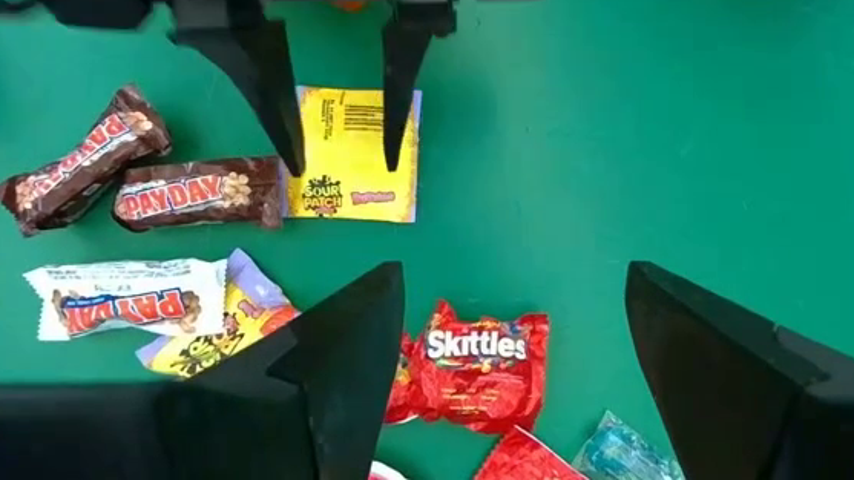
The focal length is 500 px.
Copying the photo's arrangement of the yellow packet near (347,187) and the dark brown PayDay bar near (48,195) onto a shelf, which side would the dark brown PayDay bar occupy, left or right?
[A] left
[B] right
[A]

In a swap of the yellow packet near (347,187) and the dark brown PayDay bar, is the dark brown PayDay bar's trip across the image toward the left or right?
[A] left
[B] right
[B]

